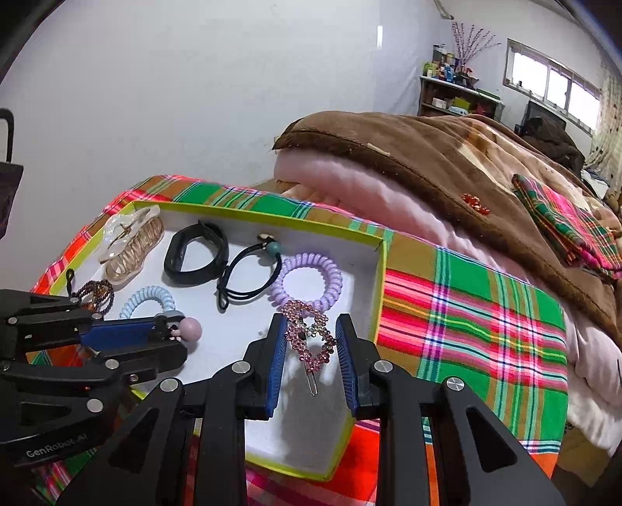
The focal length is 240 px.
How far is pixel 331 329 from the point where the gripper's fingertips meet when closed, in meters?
0.024

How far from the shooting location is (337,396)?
0.118 meters

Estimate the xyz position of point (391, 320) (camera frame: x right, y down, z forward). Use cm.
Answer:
(5.6, 4.0, 15.3)

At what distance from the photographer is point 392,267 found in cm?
18.5

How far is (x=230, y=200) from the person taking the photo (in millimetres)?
255

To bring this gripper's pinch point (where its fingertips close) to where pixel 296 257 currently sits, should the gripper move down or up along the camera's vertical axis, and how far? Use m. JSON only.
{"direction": "up", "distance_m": 0.040}

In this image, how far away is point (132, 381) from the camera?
82mm

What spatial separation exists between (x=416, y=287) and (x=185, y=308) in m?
0.176

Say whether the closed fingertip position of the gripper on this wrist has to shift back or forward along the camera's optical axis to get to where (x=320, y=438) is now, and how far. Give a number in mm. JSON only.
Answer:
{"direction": "back", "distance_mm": 28}

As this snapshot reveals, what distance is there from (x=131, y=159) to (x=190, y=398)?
940 mm

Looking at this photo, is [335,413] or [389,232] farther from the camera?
[389,232]

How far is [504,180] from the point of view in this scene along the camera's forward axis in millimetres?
416

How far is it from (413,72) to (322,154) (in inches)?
73.21

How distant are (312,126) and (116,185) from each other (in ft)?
2.531

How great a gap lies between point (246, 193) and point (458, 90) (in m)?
2.242

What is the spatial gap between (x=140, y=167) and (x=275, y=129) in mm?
637

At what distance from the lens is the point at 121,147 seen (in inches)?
22.94

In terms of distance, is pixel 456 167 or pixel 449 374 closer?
pixel 449 374

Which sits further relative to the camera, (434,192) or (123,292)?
(434,192)

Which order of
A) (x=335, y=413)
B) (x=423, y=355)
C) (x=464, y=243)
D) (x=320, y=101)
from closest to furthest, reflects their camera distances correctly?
(x=335, y=413), (x=423, y=355), (x=464, y=243), (x=320, y=101)

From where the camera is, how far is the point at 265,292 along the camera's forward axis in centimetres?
16.8

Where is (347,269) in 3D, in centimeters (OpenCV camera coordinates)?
(2.9, 0.6, 17.7)

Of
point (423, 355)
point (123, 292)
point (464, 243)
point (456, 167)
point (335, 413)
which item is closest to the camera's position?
point (335, 413)

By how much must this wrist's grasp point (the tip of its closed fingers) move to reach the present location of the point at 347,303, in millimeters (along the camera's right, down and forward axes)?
(25, -8, 32)

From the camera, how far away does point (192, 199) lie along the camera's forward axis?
10.31 inches

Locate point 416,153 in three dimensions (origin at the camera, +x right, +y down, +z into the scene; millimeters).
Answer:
(183, -184, 347)

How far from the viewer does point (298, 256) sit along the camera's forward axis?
7.19 inches
